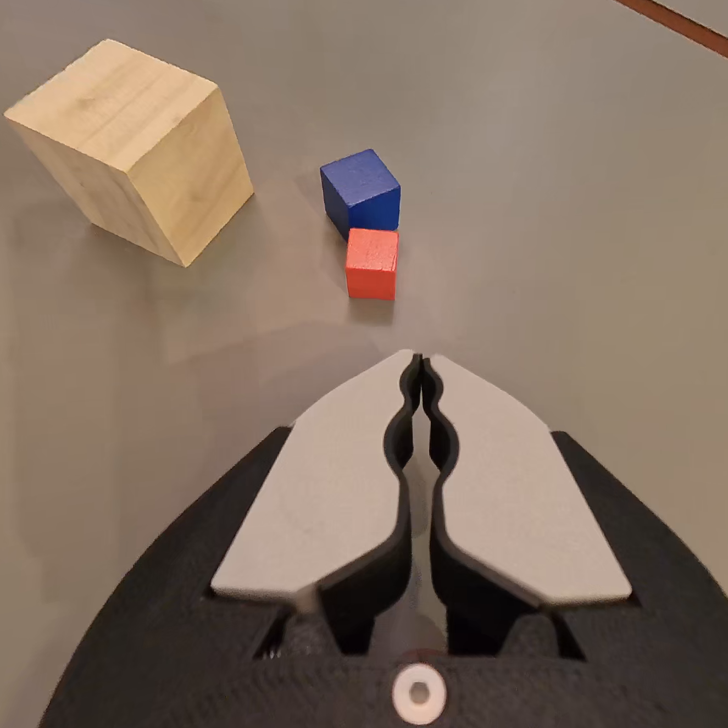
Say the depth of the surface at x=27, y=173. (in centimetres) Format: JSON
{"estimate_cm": 23}

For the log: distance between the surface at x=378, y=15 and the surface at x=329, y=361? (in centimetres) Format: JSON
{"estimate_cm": 23}

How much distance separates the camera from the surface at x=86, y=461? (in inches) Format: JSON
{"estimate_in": 7}

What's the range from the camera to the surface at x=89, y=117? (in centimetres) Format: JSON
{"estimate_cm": 17}

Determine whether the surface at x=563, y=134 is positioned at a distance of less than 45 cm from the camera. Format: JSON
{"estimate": true}

